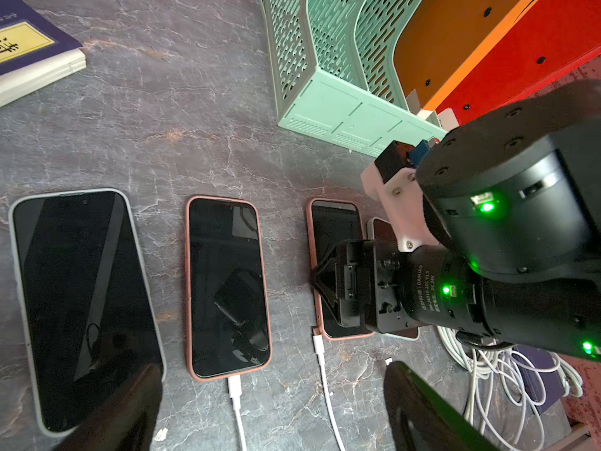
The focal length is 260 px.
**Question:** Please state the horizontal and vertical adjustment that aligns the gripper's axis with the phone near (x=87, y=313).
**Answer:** It's 129 mm left and 45 mm down in the gripper's frame.

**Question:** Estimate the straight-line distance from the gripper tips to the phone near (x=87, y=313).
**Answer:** 156 mm in a straight line.

